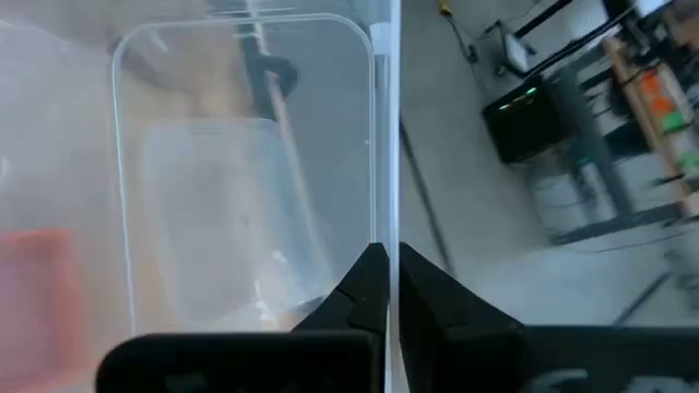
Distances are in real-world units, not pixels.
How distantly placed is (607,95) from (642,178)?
66.2 cm

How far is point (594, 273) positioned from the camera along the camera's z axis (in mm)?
2887

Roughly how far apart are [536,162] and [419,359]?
10.529 ft

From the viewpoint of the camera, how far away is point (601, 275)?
9.663ft

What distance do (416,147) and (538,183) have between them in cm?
131.7

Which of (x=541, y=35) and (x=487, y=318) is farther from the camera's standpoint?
(x=541, y=35)

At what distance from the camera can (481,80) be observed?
307.9 cm

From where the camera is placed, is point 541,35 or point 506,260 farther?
point 541,35

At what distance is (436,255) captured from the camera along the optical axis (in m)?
1.996

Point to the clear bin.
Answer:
(246,164)

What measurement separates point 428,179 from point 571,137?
122.6 cm

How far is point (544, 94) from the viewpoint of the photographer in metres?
2.629

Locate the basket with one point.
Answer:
[38,286]

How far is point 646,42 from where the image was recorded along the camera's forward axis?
2.368 metres

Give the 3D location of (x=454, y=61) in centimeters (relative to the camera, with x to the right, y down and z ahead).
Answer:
(81.5, -112.9, 294.5)

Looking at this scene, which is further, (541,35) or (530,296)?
(541,35)

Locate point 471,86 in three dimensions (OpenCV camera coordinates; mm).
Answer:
(951, -919, 2944)

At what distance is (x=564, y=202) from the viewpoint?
285.3 centimetres

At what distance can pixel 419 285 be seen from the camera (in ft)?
0.248
